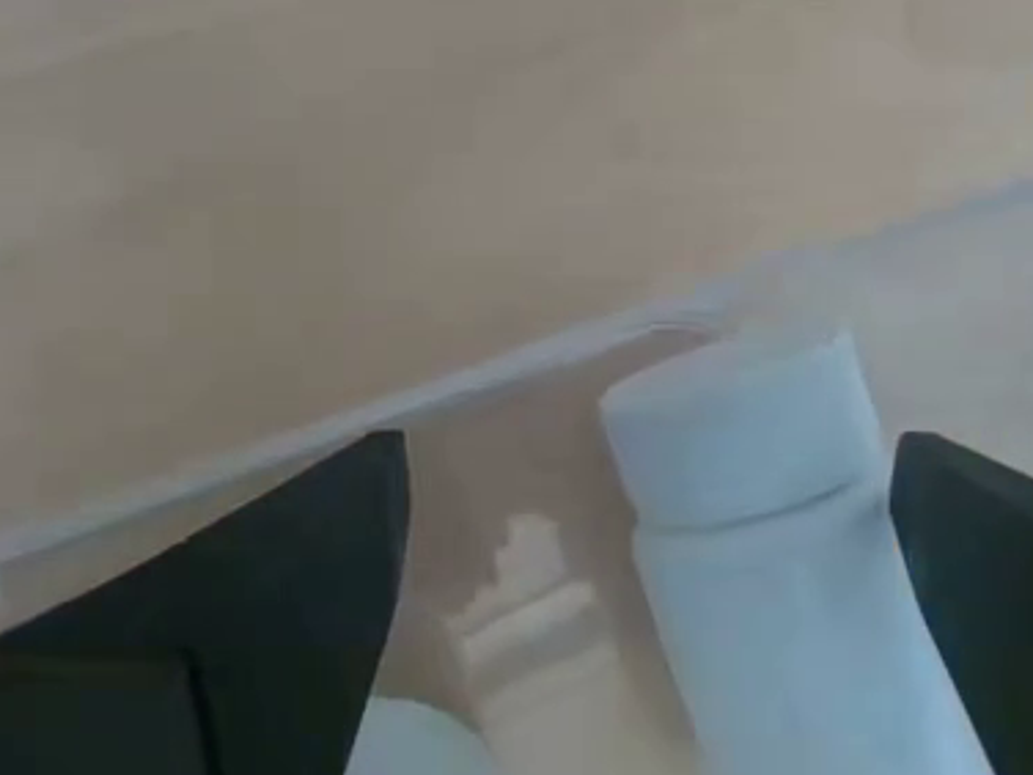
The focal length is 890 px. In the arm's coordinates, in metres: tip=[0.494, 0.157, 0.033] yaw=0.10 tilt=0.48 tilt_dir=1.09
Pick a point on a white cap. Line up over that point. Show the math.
White cap: pixel (743, 427)
Spot straight below the gripper: (555, 458)
Gap right in the image ≈ 0.015 m
Gap up in the image ≈ 0.008 m
Image right, in the arm's axes = (cos(yaw), sin(yaw)) = (cos(0.10), sin(0.10)) = (0.995, 0.100)
Image up, in the arm's axes = (-sin(yaw), cos(yaw)) = (-0.100, 0.995)
Move = gap right * image right + gap up * image up = 0.015 * (0.995, 0.100) + 0.008 * (-0.100, 0.995) = (0.014, 0.009) m
New position = tip + move = (0.494, 0.157) + (0.014, 0.009) = (0.508, 0.166) m
Length of the move = sqrt(0.014^2 + 0.009^2) = 0.017 m
Lined up before moving (within 0.02 m)? 0.017 < 0.02, so yes
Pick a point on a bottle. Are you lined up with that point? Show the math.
Bottle: pixel (842, 751)
Spot straight below the gripper: (555, 458)
Gap right in the image ≈ 0.030 m
Gap up in the image ≈ -0.037 m
Image right, in the arm's axes = (cos(yaw), sin(yaw)) = (cos(0.10), sin(0.10)) = (0.995, 0.100)
Image up, in the arm's axes = (-sin(yaw), cos(yaw)) = (-0.100, 0.995)
Move = gap right * image right + gap up * image up = 0.030 * (0.995, 0.100) + (-0.037) * (-0.100, 0.995) = (0.034, -0.034) m
New position = tip + move = (0.494, 0.157) + (0.034, -0.034) = (0.528, 0.123) m
Length of the move = sqrt(0.034^2 + (-0.034)^2) = 0.048 m
Lined up (within 0.02 m)? 0.048 >= 0.02, so no
